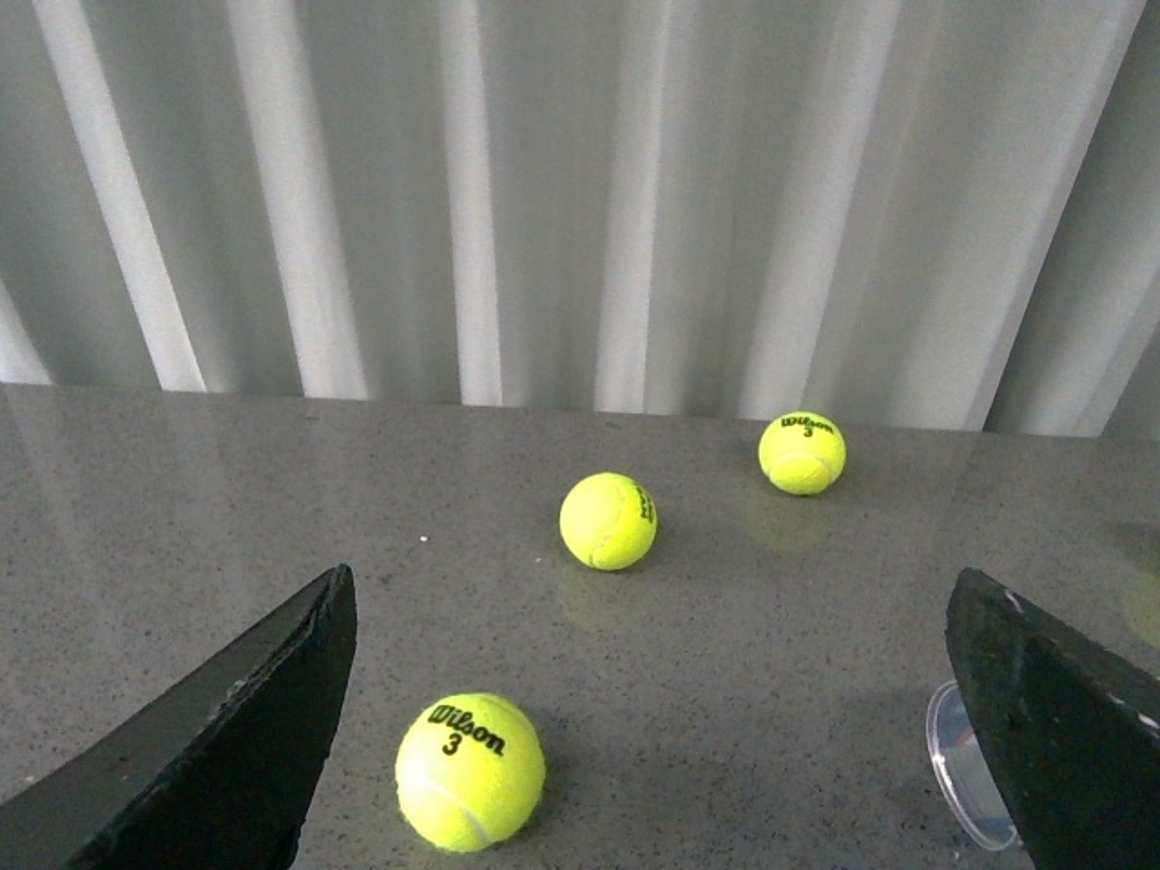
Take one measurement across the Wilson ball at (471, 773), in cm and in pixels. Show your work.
True size: about 6.9 cm
Edge pixels: (394, 773), (546, 773)
Size in pixels = 546 - 394 = 152 px
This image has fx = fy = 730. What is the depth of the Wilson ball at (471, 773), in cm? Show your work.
Depth = focal length * true size / size in pixels = 730 * 6.9 / 152 = 33.1 cm
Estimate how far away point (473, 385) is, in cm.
70.5
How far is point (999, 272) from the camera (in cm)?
62.7
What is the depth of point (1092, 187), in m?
0.604
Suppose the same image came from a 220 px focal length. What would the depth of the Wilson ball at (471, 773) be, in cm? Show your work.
Depth = focal length * true size / size in pixels = 220 * 6.9 / 152 = 10.0 cm
